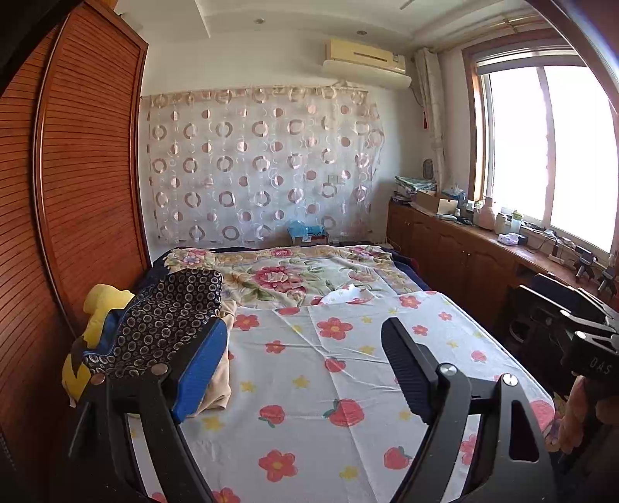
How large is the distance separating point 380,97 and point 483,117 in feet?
3.29

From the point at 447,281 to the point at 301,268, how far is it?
3.595 ft

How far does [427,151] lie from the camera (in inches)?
79.06

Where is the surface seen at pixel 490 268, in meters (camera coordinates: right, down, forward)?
(1.133, 0.043, 1.132)

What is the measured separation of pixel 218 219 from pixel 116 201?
1.18 m

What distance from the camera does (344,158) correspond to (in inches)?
78.79

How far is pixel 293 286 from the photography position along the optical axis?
42.75 inches

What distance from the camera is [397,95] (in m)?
1.83

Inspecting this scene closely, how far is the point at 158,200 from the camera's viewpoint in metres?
1.82

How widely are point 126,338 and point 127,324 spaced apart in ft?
0.09

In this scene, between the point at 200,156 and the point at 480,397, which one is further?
the point at 200,156

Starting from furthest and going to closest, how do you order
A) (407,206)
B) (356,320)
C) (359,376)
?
(407,206), (356,320), (359,376)

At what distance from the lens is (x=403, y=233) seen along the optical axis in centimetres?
205.3

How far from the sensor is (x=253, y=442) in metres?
0.21

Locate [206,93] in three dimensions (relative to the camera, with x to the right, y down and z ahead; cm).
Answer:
(-84.7, -145.4, 157.0)

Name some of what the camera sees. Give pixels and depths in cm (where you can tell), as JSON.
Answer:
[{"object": "floral sheet", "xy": [320, 371], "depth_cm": 31.1}, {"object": "low wooden cabinet", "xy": [464, 255], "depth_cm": 136.0}, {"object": "ring-patterned curtain", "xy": [255, 166]}, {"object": "wooden slatted wardrobe", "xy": [77, 201]}]

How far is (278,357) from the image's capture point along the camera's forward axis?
0.34 m

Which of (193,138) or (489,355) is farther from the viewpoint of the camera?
(193,138)
